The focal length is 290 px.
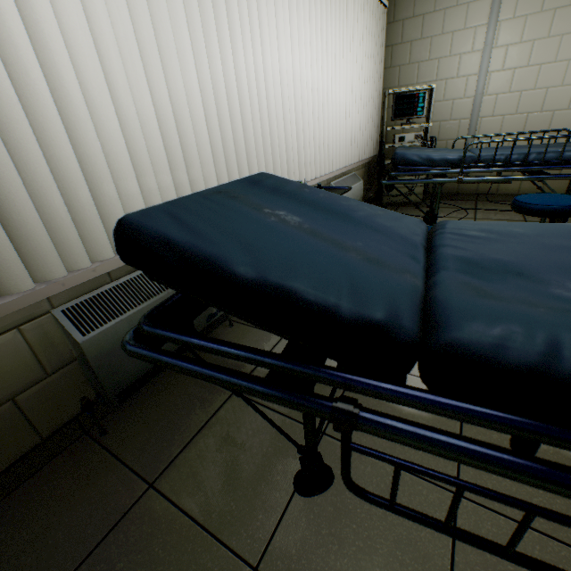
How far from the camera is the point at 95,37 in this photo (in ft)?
3.42

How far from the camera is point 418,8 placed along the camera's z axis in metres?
3.71

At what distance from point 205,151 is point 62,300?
0.99 m

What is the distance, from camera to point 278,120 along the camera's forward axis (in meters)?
2.05

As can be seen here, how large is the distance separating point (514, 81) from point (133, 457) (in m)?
5.34

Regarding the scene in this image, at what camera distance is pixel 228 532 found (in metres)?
0.95

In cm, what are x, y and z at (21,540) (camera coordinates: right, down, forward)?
(-91, 88, 98)

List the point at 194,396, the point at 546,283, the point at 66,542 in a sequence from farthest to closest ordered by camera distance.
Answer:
the point at 194,396 → the point at 66,542 → the point at 546,283

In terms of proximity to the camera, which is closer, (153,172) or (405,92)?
(153,172)

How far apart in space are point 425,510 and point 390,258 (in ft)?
2.88

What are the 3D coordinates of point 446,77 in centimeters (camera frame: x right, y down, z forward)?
(218, -282, 387)

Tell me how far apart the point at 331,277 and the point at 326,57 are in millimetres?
2743

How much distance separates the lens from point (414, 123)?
3754mm

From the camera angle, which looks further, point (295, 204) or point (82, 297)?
point (82, 297)

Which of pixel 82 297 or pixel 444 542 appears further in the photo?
pixel 82 297

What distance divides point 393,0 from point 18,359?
5.47 metres

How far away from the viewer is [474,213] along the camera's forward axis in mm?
3754

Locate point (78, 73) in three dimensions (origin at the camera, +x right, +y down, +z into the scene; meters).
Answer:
(-0.74, -0.76, 1.02)

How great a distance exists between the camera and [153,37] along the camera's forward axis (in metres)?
1.20

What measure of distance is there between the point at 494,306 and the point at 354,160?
338 centimetres

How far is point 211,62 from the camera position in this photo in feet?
4.86

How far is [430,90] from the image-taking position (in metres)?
3.75

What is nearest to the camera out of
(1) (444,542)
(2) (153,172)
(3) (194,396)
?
(1) (444,542)
